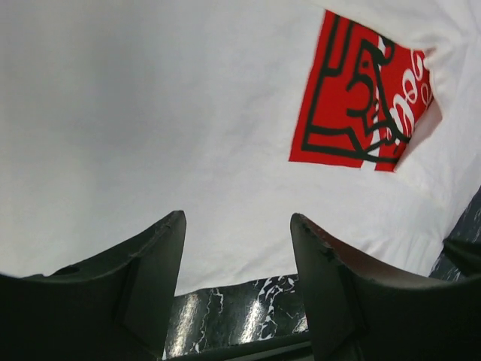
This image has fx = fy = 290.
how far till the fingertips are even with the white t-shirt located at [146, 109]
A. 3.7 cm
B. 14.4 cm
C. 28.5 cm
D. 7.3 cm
D
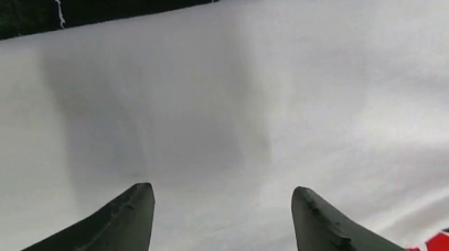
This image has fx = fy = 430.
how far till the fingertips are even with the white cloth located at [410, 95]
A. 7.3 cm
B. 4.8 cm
B
